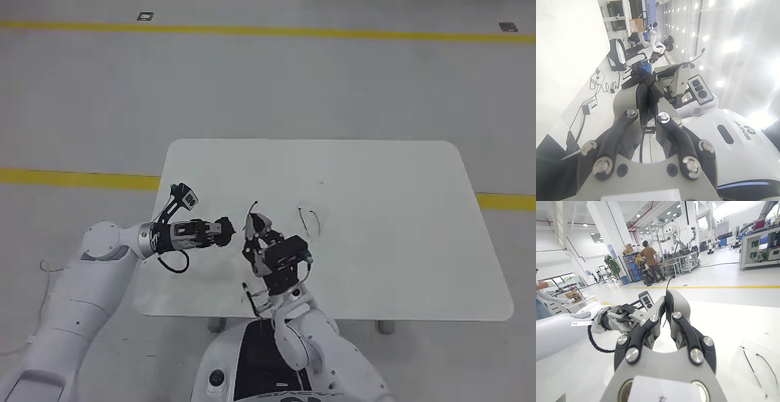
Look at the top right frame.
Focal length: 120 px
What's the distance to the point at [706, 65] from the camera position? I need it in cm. 528.0 centimetres
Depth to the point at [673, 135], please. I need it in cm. 8.3 centimetres
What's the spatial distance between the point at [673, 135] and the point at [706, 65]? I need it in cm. 587.5 centimetres
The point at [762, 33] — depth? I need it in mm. 3239 millimetres
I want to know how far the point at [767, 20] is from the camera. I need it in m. 3.055 metres
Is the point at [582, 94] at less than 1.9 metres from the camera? yep
